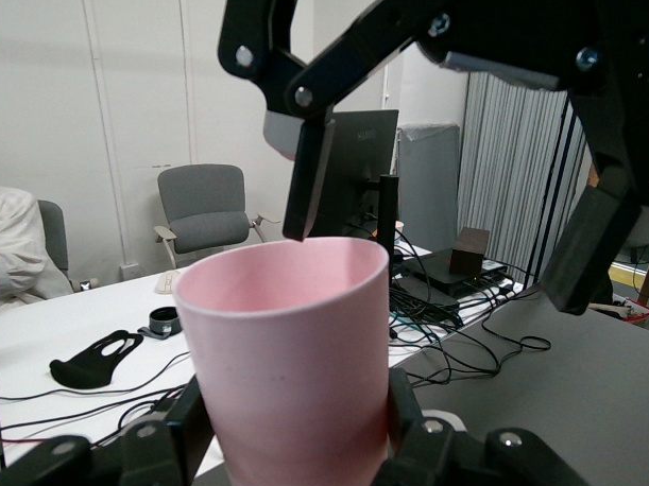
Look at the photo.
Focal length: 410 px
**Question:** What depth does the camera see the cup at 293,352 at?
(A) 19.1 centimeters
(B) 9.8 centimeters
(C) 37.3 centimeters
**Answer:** B

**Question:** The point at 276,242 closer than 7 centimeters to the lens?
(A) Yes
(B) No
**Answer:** B

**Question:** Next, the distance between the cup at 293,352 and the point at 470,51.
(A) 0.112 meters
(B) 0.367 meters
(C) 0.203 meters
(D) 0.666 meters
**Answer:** A

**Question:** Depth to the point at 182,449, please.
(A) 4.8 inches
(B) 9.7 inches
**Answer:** A

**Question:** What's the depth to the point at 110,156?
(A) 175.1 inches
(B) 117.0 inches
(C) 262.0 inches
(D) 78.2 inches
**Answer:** D

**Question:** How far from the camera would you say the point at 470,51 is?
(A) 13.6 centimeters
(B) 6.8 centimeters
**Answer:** A

